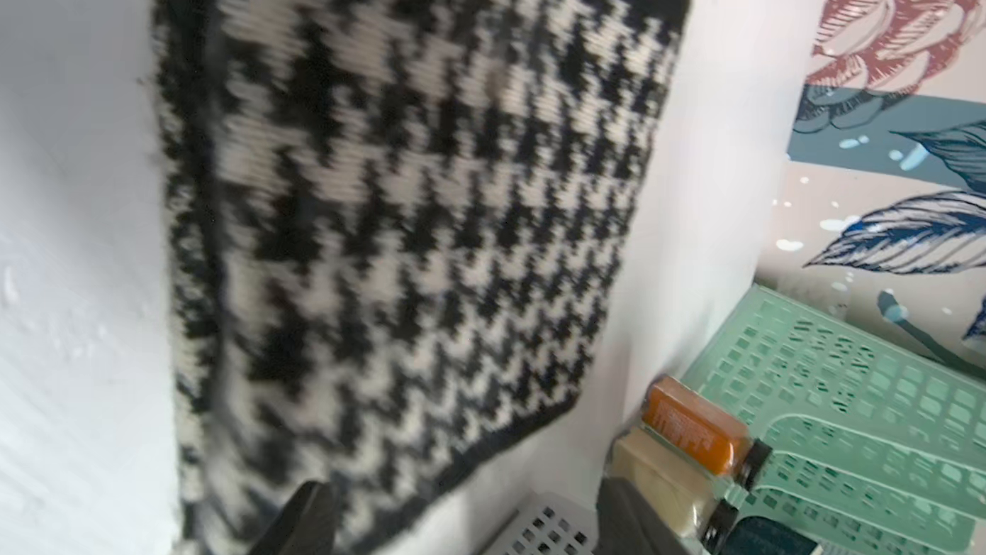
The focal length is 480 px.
**Move the end effector until it points at the black-and-white houndstooth scarf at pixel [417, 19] — how far in each direction, sideways and vertical?**
left by 0.4 inches / up by 3.1 inches

**For alignment with the small amber jar at pixel [696, 424], would you move the gripper left or right?**
right

**So how far away from us is the small amber jar at pixel [696, 424] in this picture?**
17.2 inches

